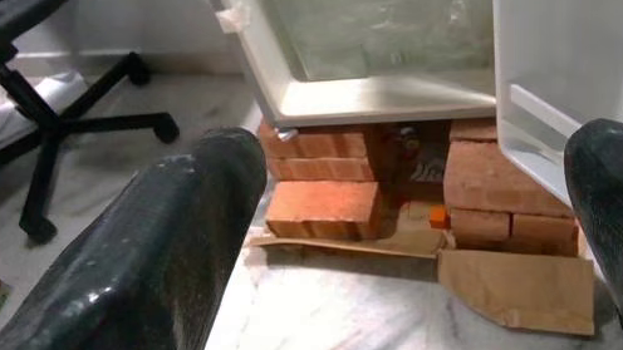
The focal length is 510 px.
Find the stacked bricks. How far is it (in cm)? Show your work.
Location: (324, 200)
Endpoints: (325, 237), (328, 126)
Size in pixels = sqrt((328 - 325)^2 + (237 - 126)^2) = 111 px
True size: about 21.5 cm
Distance from the camera = focal length * true size / size in pixels = 510 * 21.5 / 111 = 98.8 cm
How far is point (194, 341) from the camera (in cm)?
7.2
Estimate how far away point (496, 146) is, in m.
0.833
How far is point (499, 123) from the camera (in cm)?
65.8
